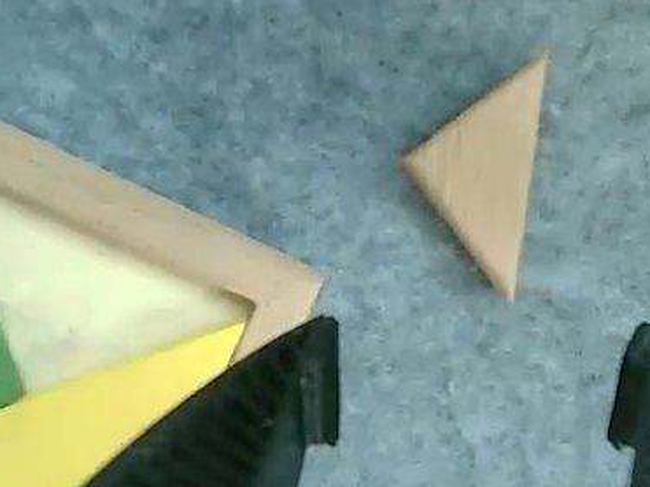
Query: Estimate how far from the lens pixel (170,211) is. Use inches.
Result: 5.9 inches
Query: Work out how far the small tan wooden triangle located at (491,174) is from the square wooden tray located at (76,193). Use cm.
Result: 7.7 centimetres
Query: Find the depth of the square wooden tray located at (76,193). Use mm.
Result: 150 millimetres
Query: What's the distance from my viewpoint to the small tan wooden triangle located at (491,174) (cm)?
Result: 14.8 centimetres
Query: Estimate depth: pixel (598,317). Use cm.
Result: 15.8 centimetres
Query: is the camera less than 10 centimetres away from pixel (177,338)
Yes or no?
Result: no
